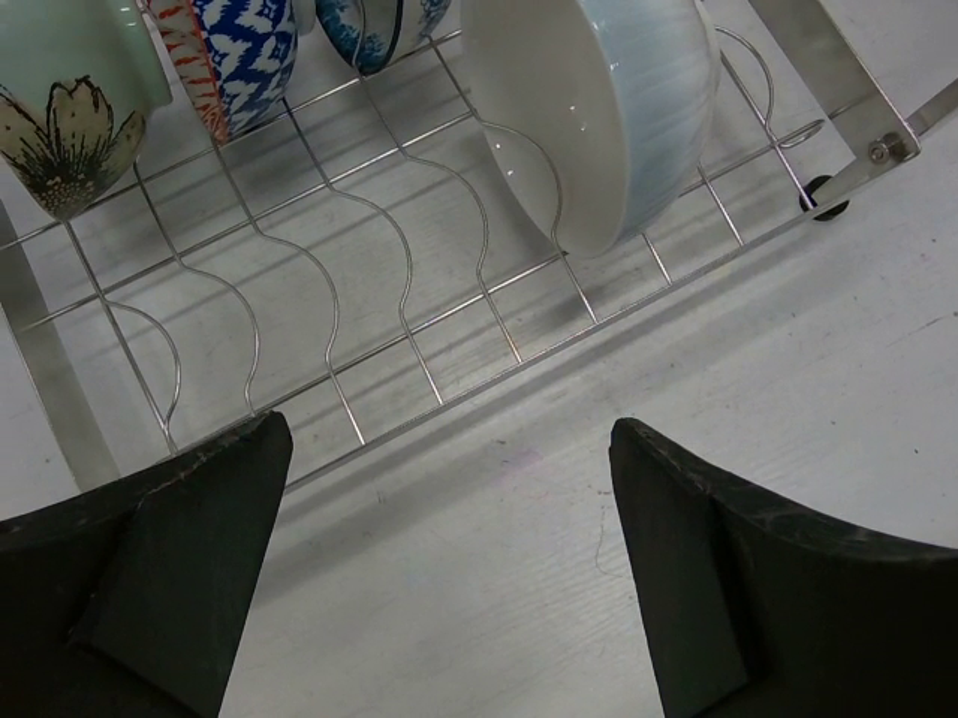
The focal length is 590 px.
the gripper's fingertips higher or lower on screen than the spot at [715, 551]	Higher.
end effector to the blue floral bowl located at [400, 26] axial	0.167 m.
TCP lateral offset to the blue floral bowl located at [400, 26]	0.022 m to the left.
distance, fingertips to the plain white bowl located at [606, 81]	0.114 m.
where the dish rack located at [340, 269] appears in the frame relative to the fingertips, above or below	Above.
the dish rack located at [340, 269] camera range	0.313 m.
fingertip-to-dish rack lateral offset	0.063 m to the left.
